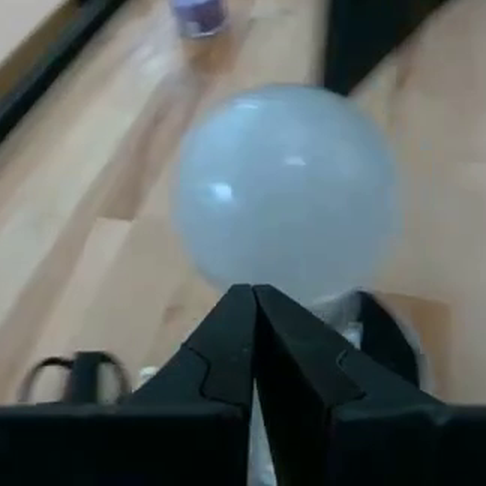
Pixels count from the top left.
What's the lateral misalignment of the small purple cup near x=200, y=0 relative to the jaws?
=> Left: 0.7 in.
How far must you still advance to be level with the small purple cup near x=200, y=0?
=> 14.3 in.
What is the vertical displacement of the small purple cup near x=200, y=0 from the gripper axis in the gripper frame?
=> Up: 3.6 in.
